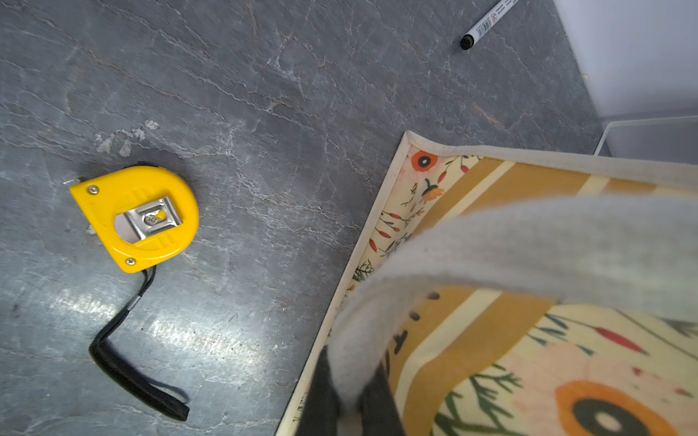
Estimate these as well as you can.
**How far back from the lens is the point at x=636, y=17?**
36.1 cm

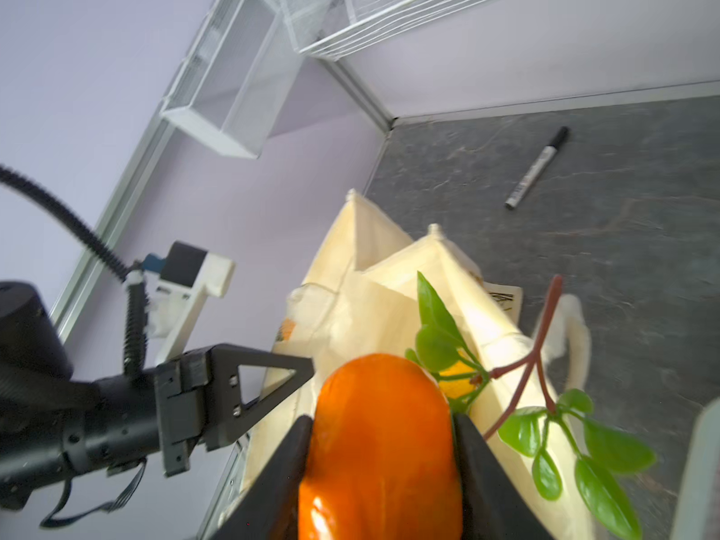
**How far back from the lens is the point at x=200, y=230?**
57.7 cm

